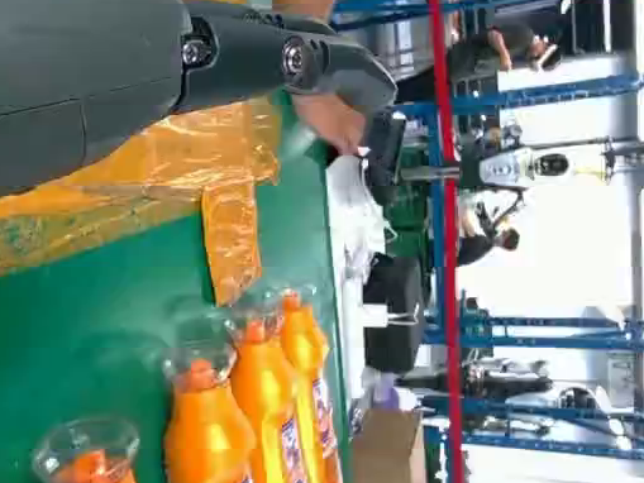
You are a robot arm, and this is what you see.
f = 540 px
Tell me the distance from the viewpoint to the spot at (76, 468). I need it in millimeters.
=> Roughly 319 millimeters.
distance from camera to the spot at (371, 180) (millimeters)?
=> It's about 1161 millimeters away.
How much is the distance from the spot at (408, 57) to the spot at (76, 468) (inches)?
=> Roughly 177.0 inches.
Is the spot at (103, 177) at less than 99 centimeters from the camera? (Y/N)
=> Y
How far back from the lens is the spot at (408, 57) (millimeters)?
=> The camera is 4431 millimeters from the spot at (408, 57).
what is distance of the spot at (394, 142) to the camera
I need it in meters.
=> About 1.001 meters from the camera.
